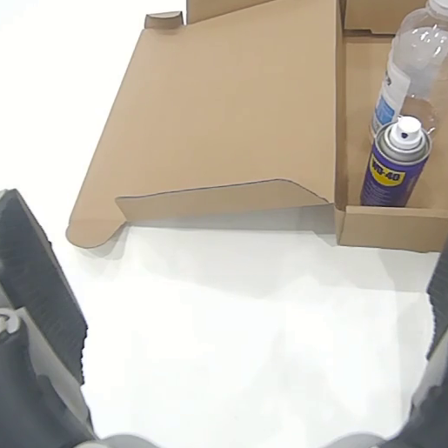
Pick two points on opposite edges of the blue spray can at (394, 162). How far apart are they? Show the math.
Real size ≈ 4.1 cm
Edges: (370, 156), (422, 170)
Size in pixels = √((422 − 370)² + (170 − 156)²) = 54 px
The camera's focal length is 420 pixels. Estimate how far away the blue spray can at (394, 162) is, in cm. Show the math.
Distance = focal length × real size ÷ size in pixels = 420 × 4.1 ÷ 54 = 31.9 cm
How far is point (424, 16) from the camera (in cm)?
31.0
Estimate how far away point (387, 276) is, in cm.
37.0
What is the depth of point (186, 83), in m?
0.492
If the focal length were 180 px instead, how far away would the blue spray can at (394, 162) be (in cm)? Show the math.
Distance = focal length × real size ÷ size in pixels = 180 × 4.1 ÷ 54 = 13.7 cm
